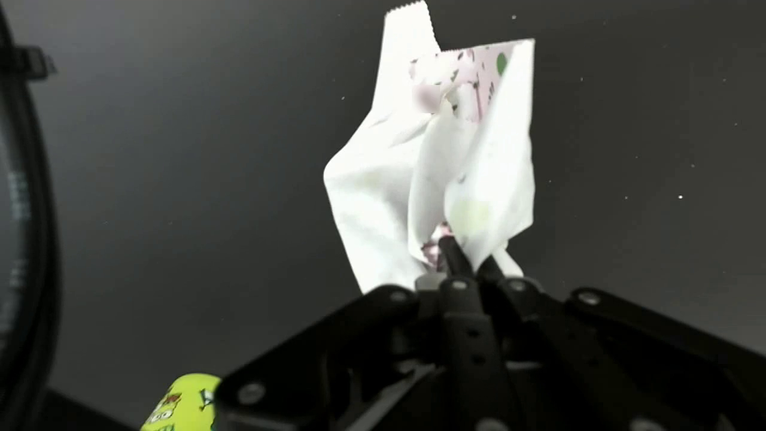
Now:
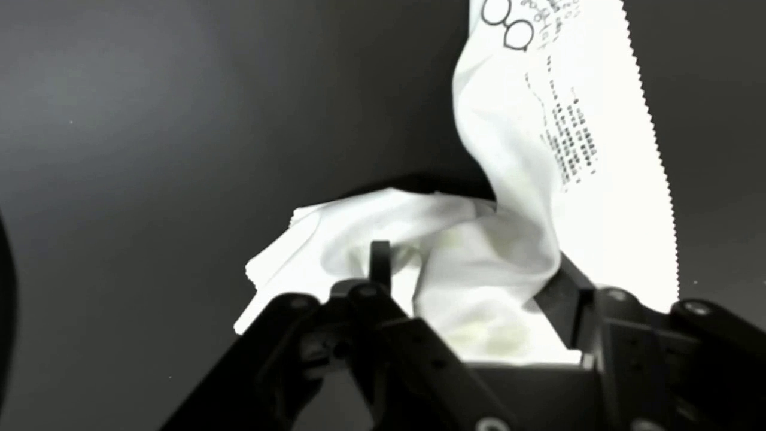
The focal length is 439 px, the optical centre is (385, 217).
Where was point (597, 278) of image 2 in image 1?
[367, 156]
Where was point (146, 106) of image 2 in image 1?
[101, 20]
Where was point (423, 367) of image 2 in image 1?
on the gripper
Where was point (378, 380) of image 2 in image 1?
on the gripper
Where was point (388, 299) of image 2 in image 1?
on the gripper
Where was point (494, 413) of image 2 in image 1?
on the gripper
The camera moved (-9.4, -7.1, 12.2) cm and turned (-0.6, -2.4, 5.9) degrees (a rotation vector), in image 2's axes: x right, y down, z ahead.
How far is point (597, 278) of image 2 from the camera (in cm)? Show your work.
Same point in image 1: (367, 156)
Lens distortion: small
With the camera's turn undone = (367, 156) rotated by (0.6, 2.4, -5.9) degrees = (379, 153)
Shift in x = 379 - 597 = -218 px
Pixels from centre = 379 - 385 = -6 px
Depth = (focal length · move right - pixels from centre · move ahead) / shift = (439 · (-9.4) - (-6) · 12.2) / (-218) = (-4126.6 - (-73.2)) / (-218) = -4053.4 / (-218) = 18.6 cm
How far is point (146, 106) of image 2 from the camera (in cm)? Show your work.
Same point in image 1: (101, 20)
Lens distortion: small
With the camera's turn undone = (101, 20) rotated by (0.6, 2.4, -5.9) degrees = (107, 48)
Shift in y = 48 - 106 = -58 px
Pixels from centre = 48 - 217 = -169 px
Depth = (focal length · move down - pixels from centre · move ahead) / shift = (439 · (-7.1) - (-169) · 12.2) / (-58) = (-3116.9 - (-2061.8)) / (-58) = -1055.1 / (-58) = 18.2 cm
